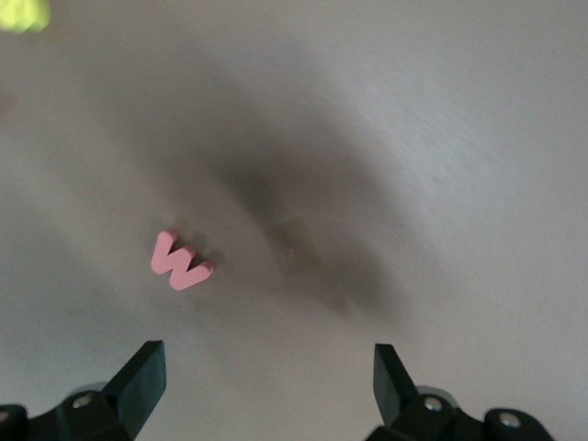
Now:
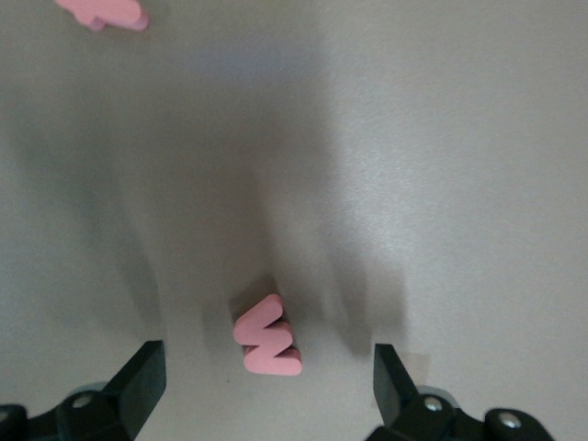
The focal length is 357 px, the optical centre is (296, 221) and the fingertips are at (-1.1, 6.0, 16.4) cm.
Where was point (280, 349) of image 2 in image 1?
[187, 265]
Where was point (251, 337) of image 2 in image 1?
[163, 264]
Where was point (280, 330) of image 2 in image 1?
[180, 251]
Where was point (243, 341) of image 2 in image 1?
[160, 270]
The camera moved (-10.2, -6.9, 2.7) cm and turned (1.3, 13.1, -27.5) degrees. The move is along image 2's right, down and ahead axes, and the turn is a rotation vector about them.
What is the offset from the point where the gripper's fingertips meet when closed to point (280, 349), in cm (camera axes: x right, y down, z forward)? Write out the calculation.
Same point in image 1: (187, 265)
Lens distortion: small
Without the rotation = (187, 265) rotated by (-1.3, -13.1, 27.5) degrees = (81, 196)
Parallax in x = 81 − 280 = -199 px
Pixels from centre = 81 − 296 = -215 px
Depth = (focal length × move right − pixels from centre × move ahead) / parallax = (357 × (-10.2) − (-215) × 2.7) / (-199) = (-3641.4 − (-580.5)) / (-199) = -3060.9 / (-199) = 15.4 cm
Right of the camera = (x − centre x) × depth / focal length = (280 − 296) × 15.4 / 357 = -0.7 cm
Down from the camera = (y − centre y) × depth / focal length = (349 − 221) × 15.4 / 357 = 5.5 cm
From the fingertips = (right, down, depth) − fingertips = (-0.7, 5.5, 15.4) − (-1.1, 6.0, 16.4) = (0.4, -0.5, -1.0) cm
Would closing now pinch that exact spot? yes
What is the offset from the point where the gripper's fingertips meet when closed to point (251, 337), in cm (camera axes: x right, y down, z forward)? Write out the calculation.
Same point in image 1: (163, 264)
Lens distortion: small
Without the rotation = (163, 264) rotated by (-1.3, -13.1, 27.5) degrees = (55, 182)
Parallax in x = 55 − 251 = -196 px
Pixels from centre = 55 − 296 = -241 px
Depth = (focal length × move right − pixels from centre × move ahead) / parallax = (357 × (-10.2) − (-241) × 2.7) / (-196) = (-3641.4 − (-650.7)) / (-196) = -2990.7 / (-196) = 15.3 cm
Right of the camera = (x − centre x) × depth / focal length = (251 − 296) × 15.3 / 357 = -1.9 cm
Down from the camera = (y − centre y) × depth / focal length = (337 − 221) × 15.3 / 357 = 5.0 cm
From the fingertips = (right, down, depth) − fingertips = (-1.9, 5.0, 15.3) − (-1.1, 6.0, 16.4) = (-0.8, -1.0, -1.1) cm
Would closing now pinch that exact spot? maybe
